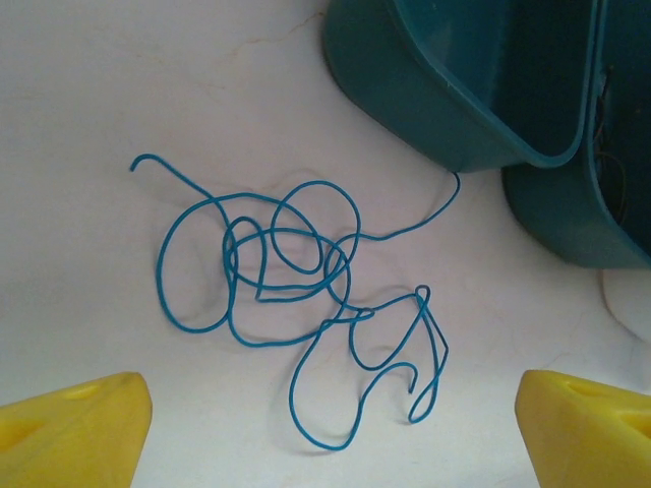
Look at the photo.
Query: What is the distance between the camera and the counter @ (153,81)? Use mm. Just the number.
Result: 164
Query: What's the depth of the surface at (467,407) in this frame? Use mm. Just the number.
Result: 252
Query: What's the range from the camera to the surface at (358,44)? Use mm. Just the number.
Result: 184
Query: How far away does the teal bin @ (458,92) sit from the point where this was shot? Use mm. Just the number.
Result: 172
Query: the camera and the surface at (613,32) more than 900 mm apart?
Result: no
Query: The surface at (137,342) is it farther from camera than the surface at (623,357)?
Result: no
